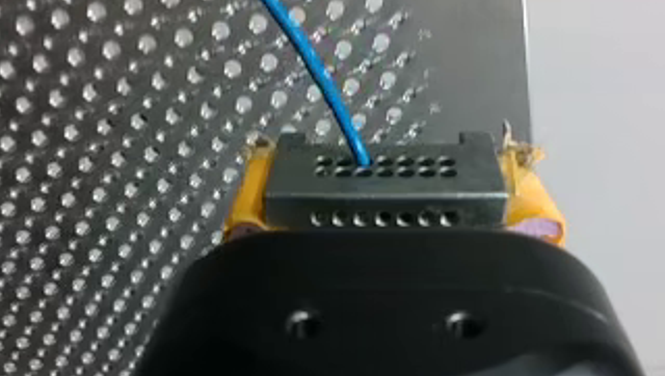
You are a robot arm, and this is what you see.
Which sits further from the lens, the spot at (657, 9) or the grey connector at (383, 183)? The spot at (657, 9).
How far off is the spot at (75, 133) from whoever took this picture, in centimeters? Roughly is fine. Roughly 37 cm.
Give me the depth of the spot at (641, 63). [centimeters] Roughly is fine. Roughly 38 cm.
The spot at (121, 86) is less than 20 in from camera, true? Yep.
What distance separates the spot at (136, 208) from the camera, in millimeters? Roughly 383 mm.
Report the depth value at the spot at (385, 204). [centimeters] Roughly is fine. Roughly 12 cm.
